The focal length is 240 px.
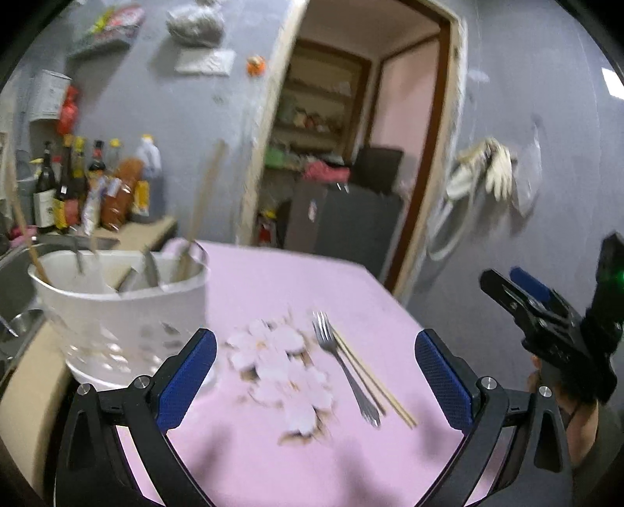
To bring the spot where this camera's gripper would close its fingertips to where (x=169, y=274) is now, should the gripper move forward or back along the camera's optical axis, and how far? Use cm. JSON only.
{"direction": "forward", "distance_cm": 5.8}

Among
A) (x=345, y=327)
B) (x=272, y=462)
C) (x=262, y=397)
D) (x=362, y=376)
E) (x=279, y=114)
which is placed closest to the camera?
(x=272, y=462)

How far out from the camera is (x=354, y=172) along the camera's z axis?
159.5cm

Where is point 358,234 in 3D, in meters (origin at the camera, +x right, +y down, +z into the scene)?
(0.243, -0.157, 1.277)

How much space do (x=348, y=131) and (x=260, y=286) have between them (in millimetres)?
1878

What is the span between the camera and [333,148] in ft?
6.311

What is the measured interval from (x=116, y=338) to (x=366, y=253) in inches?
51.52

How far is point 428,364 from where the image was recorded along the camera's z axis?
3.47 inches

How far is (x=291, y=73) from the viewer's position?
155.8 cm

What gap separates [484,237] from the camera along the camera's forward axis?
74.5 centimetres

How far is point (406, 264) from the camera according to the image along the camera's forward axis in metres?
1.016

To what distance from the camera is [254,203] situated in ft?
2.386

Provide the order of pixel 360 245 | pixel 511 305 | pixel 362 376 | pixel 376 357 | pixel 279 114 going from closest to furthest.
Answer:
1. pixel 511 305
2. pixel 362 376
3. pixel 376 357
4. pixel 360 245
5. pixel 279 114

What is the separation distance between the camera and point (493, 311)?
2.226 ft

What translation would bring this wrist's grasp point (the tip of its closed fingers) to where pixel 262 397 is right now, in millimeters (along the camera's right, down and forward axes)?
(-51, 99, 78)

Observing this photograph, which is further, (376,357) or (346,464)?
(376,357)

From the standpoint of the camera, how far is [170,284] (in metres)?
0.192

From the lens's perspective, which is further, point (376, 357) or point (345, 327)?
point (345, 327)

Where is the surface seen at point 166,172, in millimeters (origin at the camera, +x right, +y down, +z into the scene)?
(-443, -274, 588)

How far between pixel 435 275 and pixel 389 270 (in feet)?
0.759

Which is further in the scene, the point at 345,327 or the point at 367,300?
the point at 367,300

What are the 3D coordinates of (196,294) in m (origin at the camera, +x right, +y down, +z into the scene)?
(-0.084, 0.022, 0.157)

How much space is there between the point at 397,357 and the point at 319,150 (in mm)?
1914

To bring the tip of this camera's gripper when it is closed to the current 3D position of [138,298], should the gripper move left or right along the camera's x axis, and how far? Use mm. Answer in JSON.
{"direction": "left", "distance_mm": 115}

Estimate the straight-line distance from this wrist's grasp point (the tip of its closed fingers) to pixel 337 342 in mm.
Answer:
204

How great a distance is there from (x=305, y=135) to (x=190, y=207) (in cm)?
150.9

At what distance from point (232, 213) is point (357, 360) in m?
0.593
